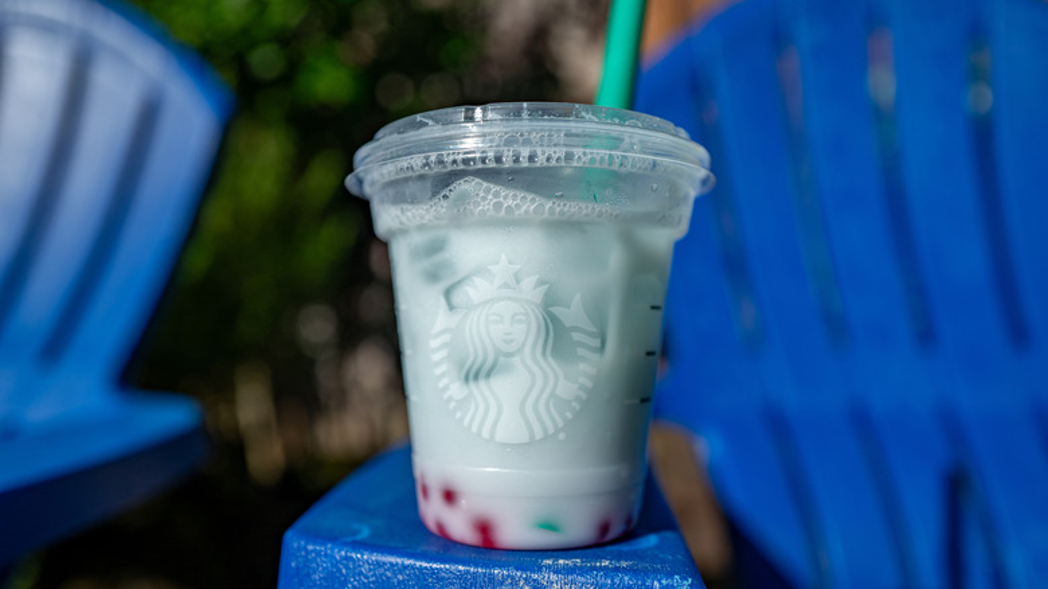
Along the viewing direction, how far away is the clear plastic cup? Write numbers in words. Thirty centimetres
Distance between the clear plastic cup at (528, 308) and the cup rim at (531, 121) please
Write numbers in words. Five centimetres
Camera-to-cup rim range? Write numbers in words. Thirty centimetres
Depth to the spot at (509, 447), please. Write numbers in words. Thirty centimetres
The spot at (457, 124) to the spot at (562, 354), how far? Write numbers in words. Seven centimetres
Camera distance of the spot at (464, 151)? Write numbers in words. Thirty centimetres
